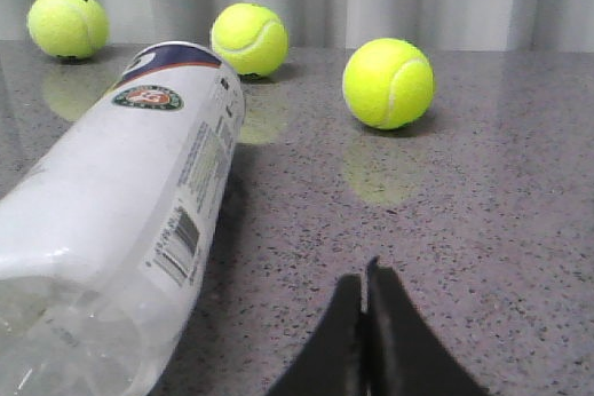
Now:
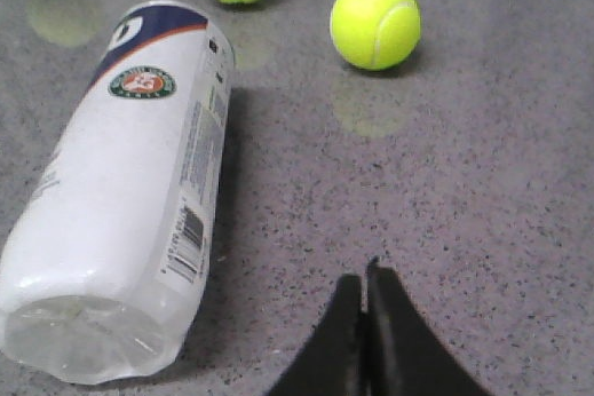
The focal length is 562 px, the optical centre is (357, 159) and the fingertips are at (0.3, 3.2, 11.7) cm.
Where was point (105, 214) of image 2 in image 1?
[90, 197]
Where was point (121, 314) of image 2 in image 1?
[93, 311]
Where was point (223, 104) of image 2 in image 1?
[231, 137]
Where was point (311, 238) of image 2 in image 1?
[319, 278]
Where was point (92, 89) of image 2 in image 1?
[96, 103]
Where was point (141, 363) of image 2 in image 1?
[110, 391]
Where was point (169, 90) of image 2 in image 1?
[176, 106]
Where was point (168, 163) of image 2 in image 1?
[167, 164]
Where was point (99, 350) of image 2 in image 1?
[60, 369]
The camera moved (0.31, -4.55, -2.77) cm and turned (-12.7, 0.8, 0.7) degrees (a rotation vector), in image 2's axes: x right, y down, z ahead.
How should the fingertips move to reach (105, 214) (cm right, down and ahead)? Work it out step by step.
Match in image 1: (90, 197)
Lens distortion: small
Corrected for the turn = (90, 197) rotated by (12.7, -0.8, -0.7) degrees = (78, 75)
Parallax in y = 75 - 214 = -139 px
Pixels from centre = 75 - 159 = -84 px
Depth = (focal length * move down - pixels from centre * move ahead) / parallax = (562 * (-4.55) - (-84) * (-2.77)) / (-139) = (-2557.1 - 232.68) / (-139) = -2789.78 / (-139) = 20.1 cm
Right of the camera = (x - centre x) * depth / focal length = (105 - 357) * 20.1 / 562 = -9.0 cm
Down from the camera = (y - centre y) * depth / focal length = (214 - 159) * 20.1 / 562 = 2.0 cm
From the fingertips = (right, down, depth) - fingertips = (-9.0, 2.0, 20.1) - (0.3, 3.2, 11.7) = (-9.3, -1.2, 8.4) cm
If I closed now, would that point be between the fingertips? no
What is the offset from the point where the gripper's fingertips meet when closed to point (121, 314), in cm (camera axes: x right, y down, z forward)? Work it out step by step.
Match in image 1: (93, 311)
Lens distortion: small
Corrected for the turn = (93, 311) rotated by (12.7, -0.8, -0.7) degrees = (94, 187)
Parallax in y = 187 - 314 = -127 px
Pixels from centre = 187 - 159 = 28 px
Depth = (focal length * move down - pixels from centre * move ahead) / parallax = (562 * (-4.55) - 28 * (-2.77)) / (-127) = (-2557.1 - (-77.56)) / (-127) = -2479.54 / (-127) = 19.5 cm
Right of the camera = (x - centre x) * depth / focal length = (121 - 357) * 19.5 / 562 = -8.2 cm
Down from the camera = (y - centre y) * depth / focal length = (314 - 159) * 19.5 / 562 = 5.4 cm
From the fingertips = (right, down, depth) - fingertips = (-8.2, 5.4, 19.5) - (0.3, 3.2, 11.7) = (-8.5, 2.2, 7.8) cm
If I closed now, would that point be between the fingertips? no
